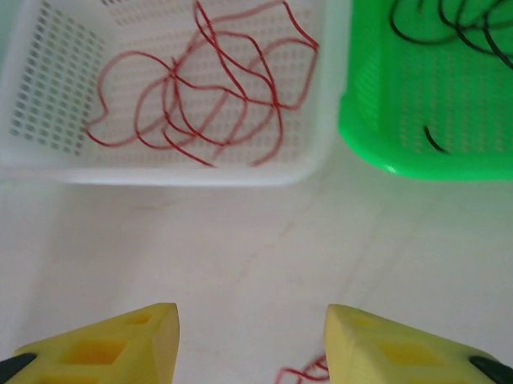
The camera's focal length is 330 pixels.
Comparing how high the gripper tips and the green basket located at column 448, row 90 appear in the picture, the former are lower.
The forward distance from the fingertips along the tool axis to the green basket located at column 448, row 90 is 22.9 cm.
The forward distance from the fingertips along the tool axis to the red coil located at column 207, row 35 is 36.1 cm.
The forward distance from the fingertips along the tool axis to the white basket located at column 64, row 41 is 36.3 cm.
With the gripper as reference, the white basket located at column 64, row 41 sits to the left.
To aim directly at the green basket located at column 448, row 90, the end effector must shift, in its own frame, up.
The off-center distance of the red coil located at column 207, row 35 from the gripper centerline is 5.2 cm to the left.
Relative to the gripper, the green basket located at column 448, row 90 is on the right.
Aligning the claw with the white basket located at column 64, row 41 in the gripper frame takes 22.2 cm to the left and 6.8 cm up.
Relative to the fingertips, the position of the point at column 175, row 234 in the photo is higher.
